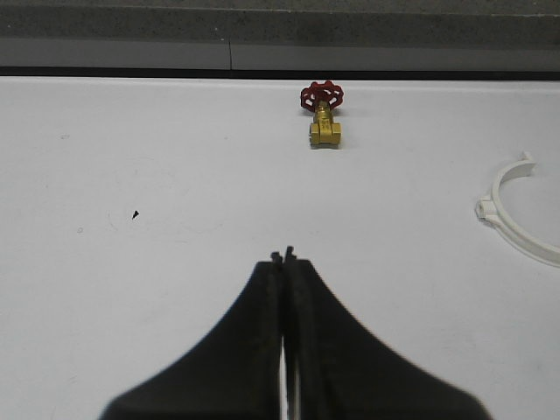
| the spot at column 472, row 325 range from camera | 0.354 meters. |
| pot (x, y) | No pot in view. |
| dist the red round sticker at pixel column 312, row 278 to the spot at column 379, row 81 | Not in this picture. |
| the valve observed depth | 0.491 meters. |
